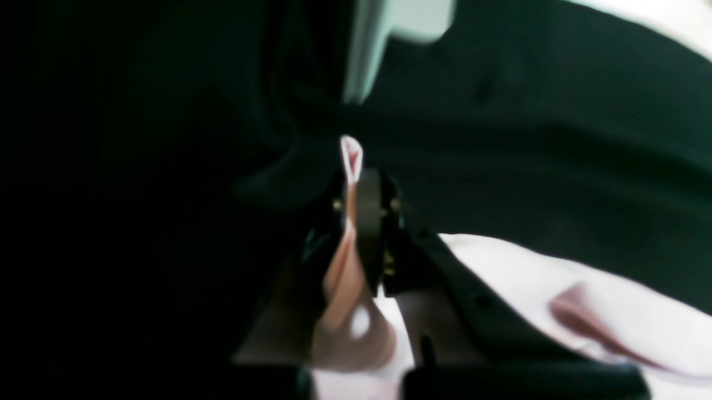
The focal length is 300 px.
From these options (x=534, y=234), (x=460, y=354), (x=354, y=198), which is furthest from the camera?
(x=534, y=234)

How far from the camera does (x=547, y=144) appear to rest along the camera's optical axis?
0.806ft

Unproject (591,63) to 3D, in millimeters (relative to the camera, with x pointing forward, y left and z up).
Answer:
(290, -224, 136)

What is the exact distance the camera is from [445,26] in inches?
11.27

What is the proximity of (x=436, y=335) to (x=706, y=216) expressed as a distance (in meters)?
0.307

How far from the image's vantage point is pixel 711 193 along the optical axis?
240 mm

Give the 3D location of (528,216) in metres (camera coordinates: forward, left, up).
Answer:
(0.222, -0.123, -0.010)

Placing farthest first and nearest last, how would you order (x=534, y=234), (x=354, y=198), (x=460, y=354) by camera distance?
(x=534, y=234)
(x=354, y=198)
(x=460, y=354)

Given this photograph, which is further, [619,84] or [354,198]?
[619,84]

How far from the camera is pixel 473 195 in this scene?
0.224m

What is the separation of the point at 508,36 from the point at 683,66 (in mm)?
180

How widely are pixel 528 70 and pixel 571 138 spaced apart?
0.078 metres

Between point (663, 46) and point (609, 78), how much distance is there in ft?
0.283

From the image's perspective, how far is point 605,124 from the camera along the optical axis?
25.9cm

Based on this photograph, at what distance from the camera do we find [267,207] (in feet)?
0.678

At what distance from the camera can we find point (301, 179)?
22.0 cm

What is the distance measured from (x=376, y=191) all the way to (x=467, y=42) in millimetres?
249

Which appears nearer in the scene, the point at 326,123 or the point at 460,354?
the point at 460,354

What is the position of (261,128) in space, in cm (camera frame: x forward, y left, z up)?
(21.4, 7.1, 5.3)

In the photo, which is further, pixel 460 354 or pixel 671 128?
pixel 671 128

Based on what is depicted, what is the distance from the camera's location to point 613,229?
0.225 meters

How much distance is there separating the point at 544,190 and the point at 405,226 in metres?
0.193

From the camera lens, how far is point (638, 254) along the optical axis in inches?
8.62
